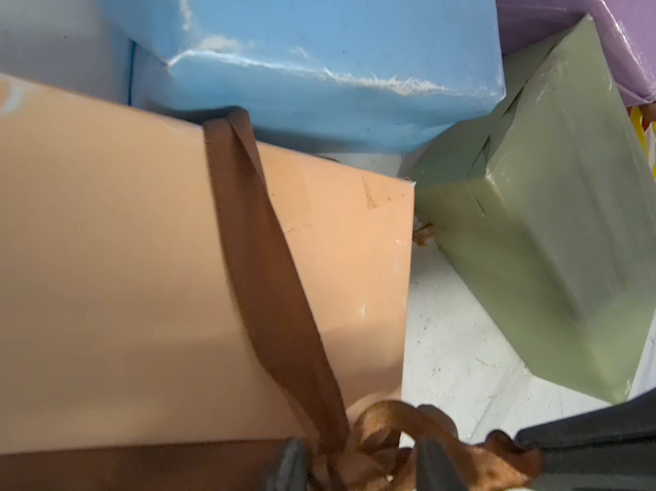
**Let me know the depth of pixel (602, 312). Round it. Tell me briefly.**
Close to 8 in.

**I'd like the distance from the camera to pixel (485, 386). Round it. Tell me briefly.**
It's roughly 10 in from the lens.

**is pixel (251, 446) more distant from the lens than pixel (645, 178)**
no

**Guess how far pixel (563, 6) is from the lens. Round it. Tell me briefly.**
8 in from the camera.

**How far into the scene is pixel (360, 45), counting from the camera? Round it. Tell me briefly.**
5 in, roughly.

